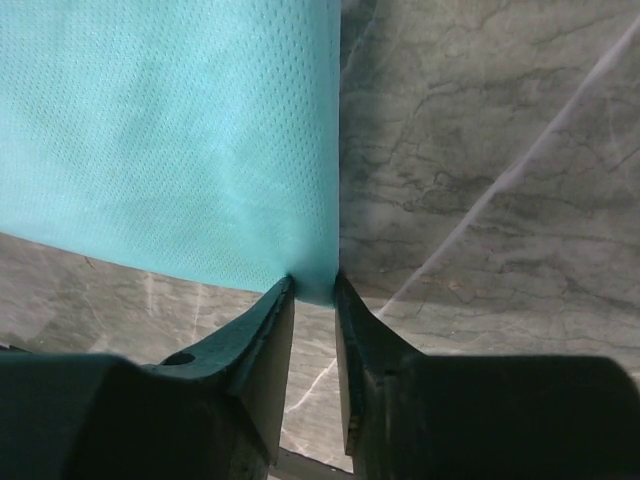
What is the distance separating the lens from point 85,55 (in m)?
0.10

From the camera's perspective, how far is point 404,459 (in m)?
0.04

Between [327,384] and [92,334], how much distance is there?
0.683 feet

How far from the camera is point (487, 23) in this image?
0.07m

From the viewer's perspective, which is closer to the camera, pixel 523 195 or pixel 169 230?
pixel 523 195

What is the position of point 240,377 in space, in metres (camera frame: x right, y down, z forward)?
(-0.016, 0.025, 0.071)

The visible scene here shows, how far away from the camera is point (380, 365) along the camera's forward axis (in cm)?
7.1

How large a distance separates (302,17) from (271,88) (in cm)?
1.8

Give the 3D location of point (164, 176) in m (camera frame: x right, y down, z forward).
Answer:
(-0.054, -0.020, 0.129)

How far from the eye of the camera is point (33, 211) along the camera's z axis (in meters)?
0.17

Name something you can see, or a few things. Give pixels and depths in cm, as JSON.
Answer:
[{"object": "teal cloth", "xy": [170, 130], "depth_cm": 11.3}]

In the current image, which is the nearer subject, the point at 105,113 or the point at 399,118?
the point at 399,118

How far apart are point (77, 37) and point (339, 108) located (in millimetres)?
70

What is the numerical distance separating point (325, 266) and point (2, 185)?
0.14m

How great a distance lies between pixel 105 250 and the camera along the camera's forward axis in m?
0.17

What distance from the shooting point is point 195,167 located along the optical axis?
12.1 centimetres

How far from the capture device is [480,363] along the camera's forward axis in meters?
0.03

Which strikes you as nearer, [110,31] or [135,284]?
[110,31]
